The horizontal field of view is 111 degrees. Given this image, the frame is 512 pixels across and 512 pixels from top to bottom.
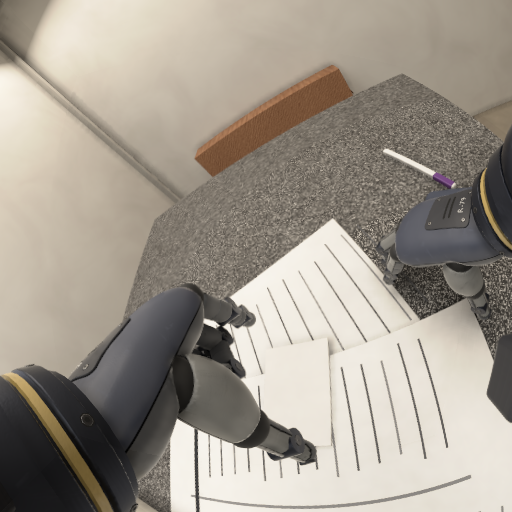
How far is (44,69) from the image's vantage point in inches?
36.25

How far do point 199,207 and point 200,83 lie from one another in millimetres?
875

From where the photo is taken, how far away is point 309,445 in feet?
0.418

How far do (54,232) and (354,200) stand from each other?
113.5 centimetres

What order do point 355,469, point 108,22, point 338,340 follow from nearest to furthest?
1. point 355,469
2. point 338,340
3. point 108,22

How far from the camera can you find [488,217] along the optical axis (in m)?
0.104

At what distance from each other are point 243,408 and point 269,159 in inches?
25.13

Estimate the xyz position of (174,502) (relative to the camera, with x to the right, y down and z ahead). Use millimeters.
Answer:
(-127, 383, 271)

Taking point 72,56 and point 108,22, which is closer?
point 108,22

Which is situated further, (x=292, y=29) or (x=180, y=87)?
(x=180, y=87)

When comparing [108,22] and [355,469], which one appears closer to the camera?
[355,469]

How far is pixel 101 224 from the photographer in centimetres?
113.8

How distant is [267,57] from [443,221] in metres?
1.325

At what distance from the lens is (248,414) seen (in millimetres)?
96

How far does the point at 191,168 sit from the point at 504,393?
171.3 centimetres

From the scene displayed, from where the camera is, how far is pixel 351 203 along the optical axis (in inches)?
15.94

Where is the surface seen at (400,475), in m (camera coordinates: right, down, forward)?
(0.139, 0.212, 0.166)

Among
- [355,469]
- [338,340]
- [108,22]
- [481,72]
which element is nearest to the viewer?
[355,469]

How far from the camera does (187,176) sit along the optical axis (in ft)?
5.333

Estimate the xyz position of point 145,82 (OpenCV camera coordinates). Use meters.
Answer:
(-0.593, -0.931, 1.123)

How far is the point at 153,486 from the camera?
0.312m

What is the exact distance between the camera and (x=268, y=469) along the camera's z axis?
24.4 centimetres

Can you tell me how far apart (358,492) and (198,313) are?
0.255m
